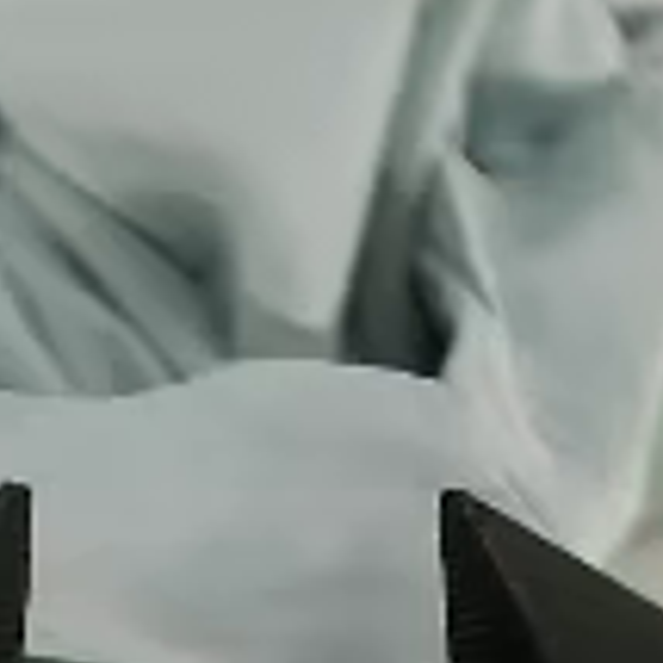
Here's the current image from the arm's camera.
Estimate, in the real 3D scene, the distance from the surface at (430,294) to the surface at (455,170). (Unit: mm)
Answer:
I'd say 31 millimeters.
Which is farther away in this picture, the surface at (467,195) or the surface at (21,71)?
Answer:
Looks like the surface at (467,195).
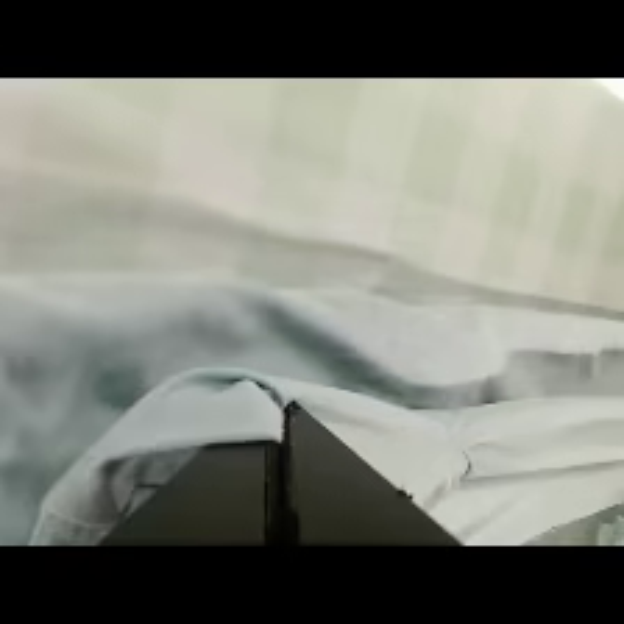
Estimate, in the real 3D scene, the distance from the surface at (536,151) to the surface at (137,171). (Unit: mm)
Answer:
I'd say 226 millimeters.
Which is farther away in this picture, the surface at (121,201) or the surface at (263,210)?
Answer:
Looks like the surface at (263,210).
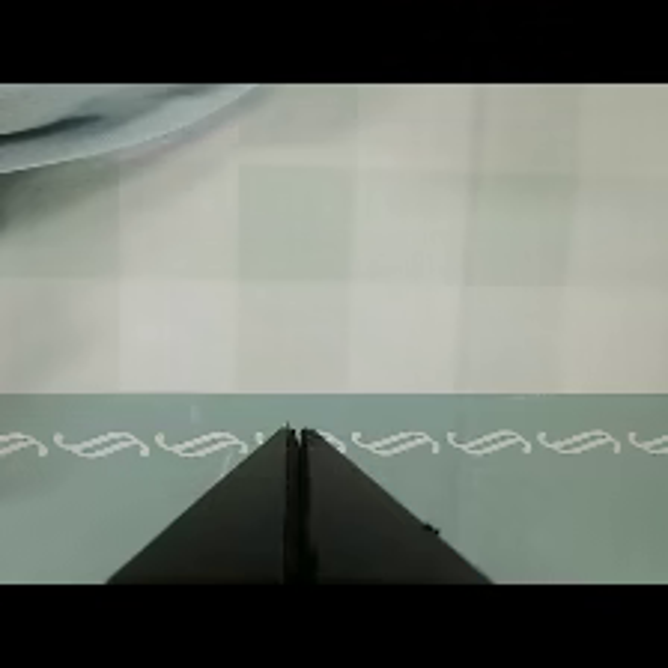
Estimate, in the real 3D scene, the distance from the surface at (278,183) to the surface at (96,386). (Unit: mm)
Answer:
I'd say 93 millimeters.
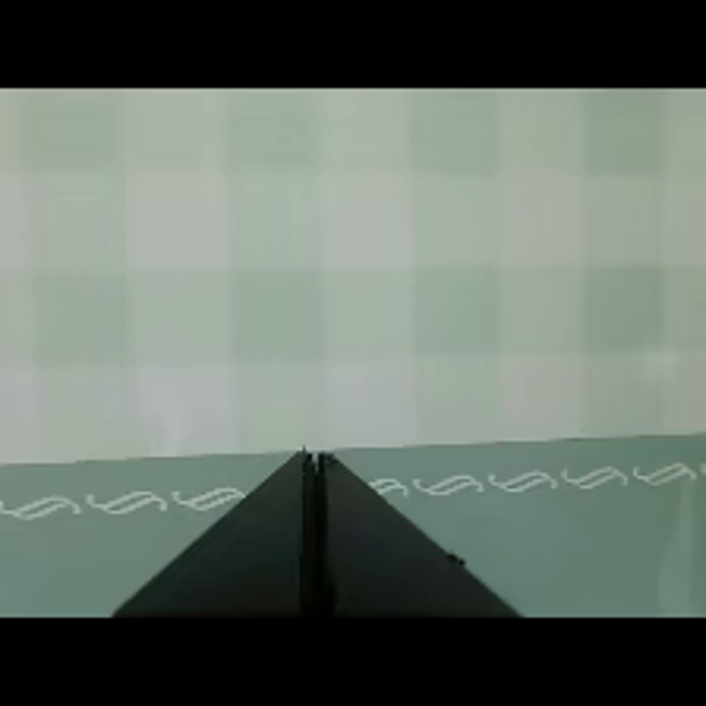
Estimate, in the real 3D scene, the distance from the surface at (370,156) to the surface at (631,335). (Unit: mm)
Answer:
I'd say 141 millimeters.
